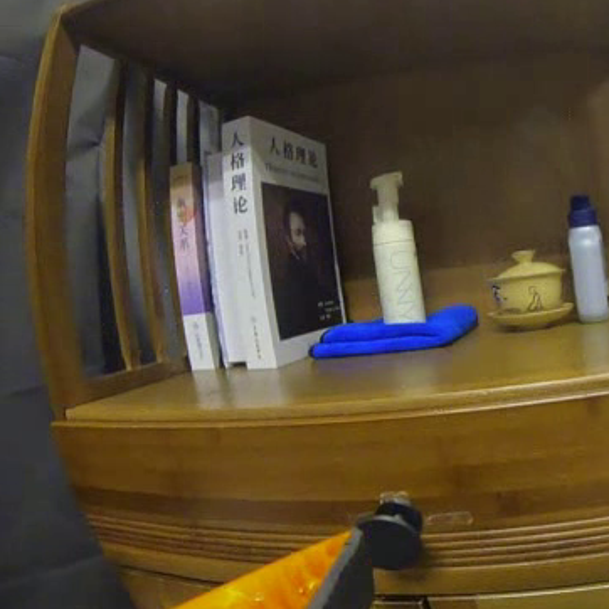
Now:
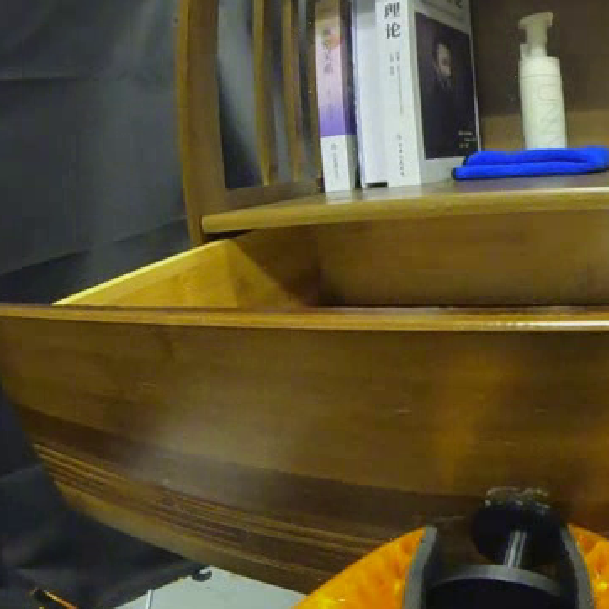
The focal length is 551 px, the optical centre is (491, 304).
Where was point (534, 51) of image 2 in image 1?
[386, 214]
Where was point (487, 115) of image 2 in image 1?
[349, 279]
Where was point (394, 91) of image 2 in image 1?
[245, 271]
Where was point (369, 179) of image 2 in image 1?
[230, 359]
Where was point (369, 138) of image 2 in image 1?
[226, 318]
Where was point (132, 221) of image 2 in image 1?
[26, 373]
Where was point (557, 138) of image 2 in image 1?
[413, 307]
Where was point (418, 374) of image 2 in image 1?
out of view
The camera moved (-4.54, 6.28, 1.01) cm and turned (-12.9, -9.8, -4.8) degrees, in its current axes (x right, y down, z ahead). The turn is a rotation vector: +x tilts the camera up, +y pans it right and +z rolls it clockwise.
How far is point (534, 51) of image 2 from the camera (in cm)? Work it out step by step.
Same point in image 1: (386, 214)
Lens distortion: too large to triangulate
Depth ≈ 50.8 cm
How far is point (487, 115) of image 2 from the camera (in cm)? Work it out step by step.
Same point in image 1: (349, 279)
Lens distortion: too large to triangulate
Depth ≈ 62.2 cm
